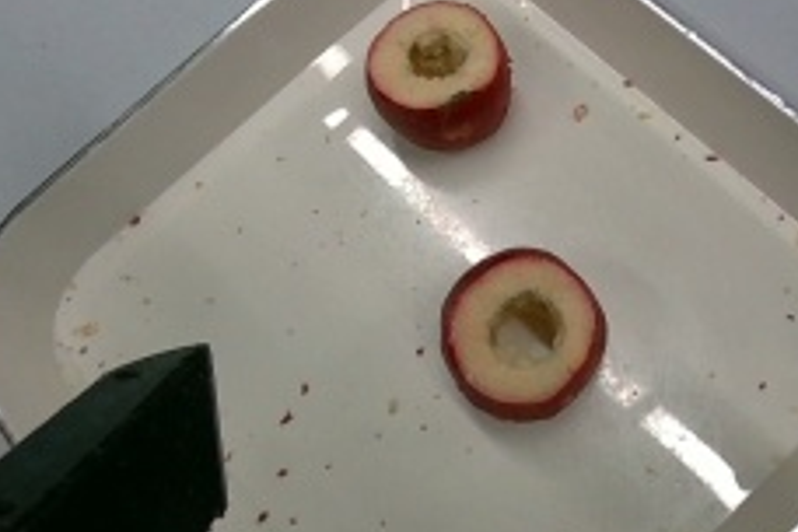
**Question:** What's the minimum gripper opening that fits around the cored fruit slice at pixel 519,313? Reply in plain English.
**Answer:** My estimate is 2.8 centimeters.

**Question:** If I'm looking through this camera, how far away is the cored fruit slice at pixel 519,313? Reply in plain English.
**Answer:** I'd estimate 13.8 centimeters.

